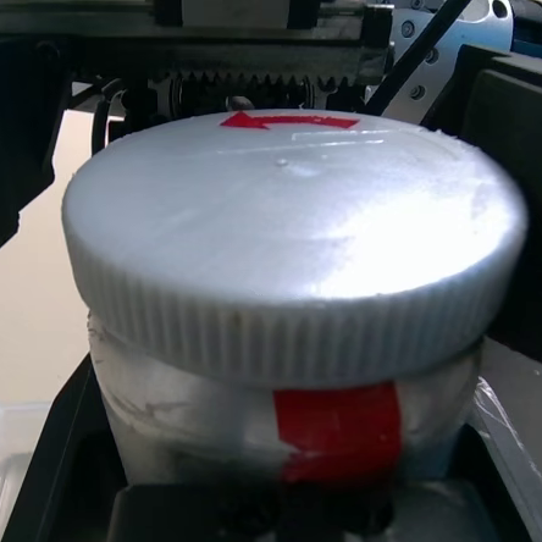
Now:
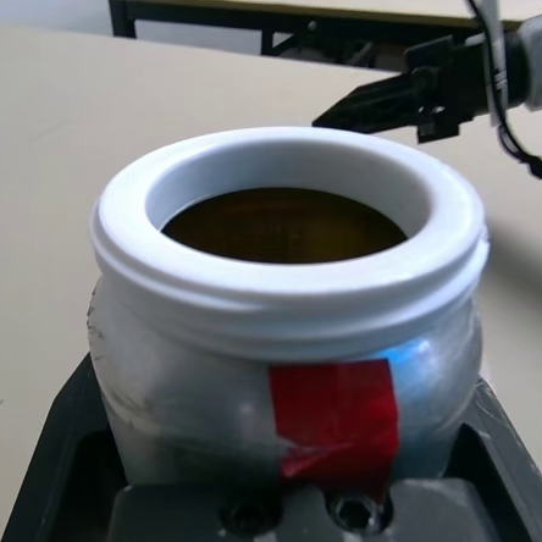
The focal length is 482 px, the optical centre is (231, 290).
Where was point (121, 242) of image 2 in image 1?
moved
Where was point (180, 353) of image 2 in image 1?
moved
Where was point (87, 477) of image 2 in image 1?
on the gripper
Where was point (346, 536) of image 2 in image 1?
on the gripper
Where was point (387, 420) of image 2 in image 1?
on the gripper
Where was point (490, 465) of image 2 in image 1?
on the gripper
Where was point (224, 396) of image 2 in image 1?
moved
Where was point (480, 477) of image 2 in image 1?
on the gripper
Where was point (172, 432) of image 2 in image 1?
on the gripper
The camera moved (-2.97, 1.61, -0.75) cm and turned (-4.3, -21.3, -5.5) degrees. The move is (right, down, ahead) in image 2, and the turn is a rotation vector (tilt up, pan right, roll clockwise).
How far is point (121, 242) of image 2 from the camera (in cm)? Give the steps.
Match in image 1: it moved, so can't triangulate
Depth by eye ≈ 6.3 cm
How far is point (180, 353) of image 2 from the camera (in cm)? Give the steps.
Match in image 1: it moved, so can't triangulate
Depth by eye ≈ 6.3 cm
